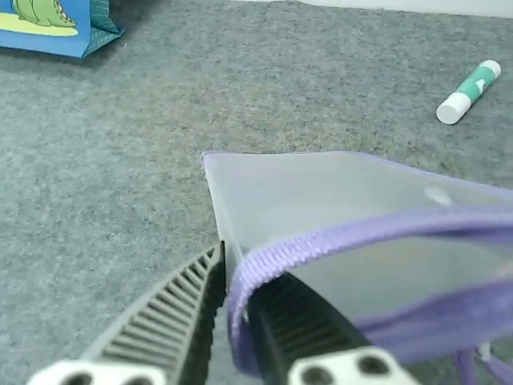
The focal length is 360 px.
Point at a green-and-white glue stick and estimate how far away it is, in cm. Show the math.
Position in the image: (457, 104)
Edges: (461, 84), (476, 99)
Apparent span = sqrt((476 - 461)^2 + (99 - 84)^2) = 21 px
Actual span ≈ 1.9 cm
Depth = focal length * actual span / apparent span = 360 * 1.9 / 21 = 32.6 cm
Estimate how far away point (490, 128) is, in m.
0.327
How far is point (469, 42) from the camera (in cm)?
40.2
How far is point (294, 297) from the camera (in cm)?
10.1
